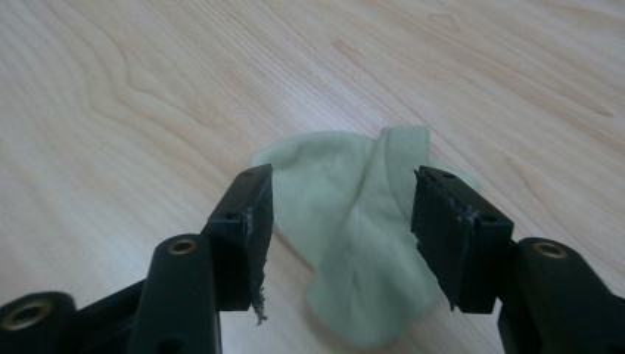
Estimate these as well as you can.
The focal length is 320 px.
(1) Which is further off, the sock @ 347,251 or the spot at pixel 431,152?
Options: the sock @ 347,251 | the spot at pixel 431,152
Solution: the spot at pixel 431,152
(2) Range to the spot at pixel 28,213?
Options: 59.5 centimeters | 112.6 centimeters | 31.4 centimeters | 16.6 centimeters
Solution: 16.6 centimeters
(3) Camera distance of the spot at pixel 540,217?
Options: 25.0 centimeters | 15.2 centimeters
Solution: 15.2 centimeters
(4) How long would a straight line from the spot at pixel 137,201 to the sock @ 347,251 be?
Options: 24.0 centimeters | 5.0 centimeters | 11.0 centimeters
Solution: 11.0 centimeters
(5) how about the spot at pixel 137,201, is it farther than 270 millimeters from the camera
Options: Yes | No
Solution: No
